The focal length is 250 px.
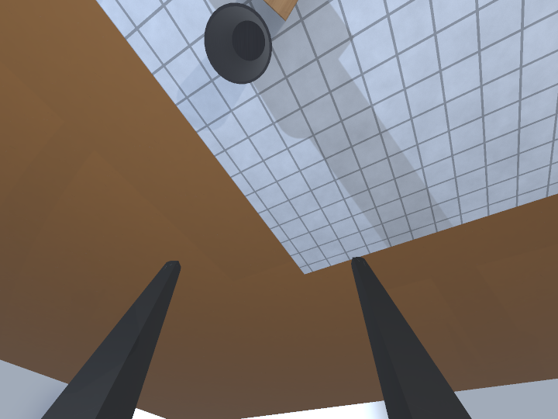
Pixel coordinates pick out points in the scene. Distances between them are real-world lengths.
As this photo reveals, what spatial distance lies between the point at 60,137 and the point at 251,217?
1052 mm

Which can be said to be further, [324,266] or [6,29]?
[6,29]

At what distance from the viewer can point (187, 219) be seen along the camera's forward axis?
1541 mm

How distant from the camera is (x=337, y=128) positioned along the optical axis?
43.9 centimetres

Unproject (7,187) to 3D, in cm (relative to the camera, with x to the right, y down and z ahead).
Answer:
(-157.9, -12.8, 142.5)

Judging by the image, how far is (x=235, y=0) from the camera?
1.103 feet

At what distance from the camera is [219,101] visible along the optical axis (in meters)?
0.416

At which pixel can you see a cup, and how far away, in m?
(238, 43), 0.362 m

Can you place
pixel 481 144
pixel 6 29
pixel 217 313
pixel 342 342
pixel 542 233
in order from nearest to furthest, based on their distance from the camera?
pixel 481 144
pixel 6 29
pixel 542 233
pixel 217 313
pixel 342 342

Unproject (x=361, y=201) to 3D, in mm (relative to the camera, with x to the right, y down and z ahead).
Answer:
(180, -18, 534)

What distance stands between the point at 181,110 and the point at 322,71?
246 mm

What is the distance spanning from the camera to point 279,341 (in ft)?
8.185

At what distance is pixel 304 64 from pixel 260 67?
0.327 feet

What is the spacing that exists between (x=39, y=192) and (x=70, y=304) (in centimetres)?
127.5

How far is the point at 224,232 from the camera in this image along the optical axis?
5.243 ft

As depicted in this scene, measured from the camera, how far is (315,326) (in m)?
2.297

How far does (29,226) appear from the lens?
160.9cm

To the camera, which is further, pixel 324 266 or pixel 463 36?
pixel 324 266
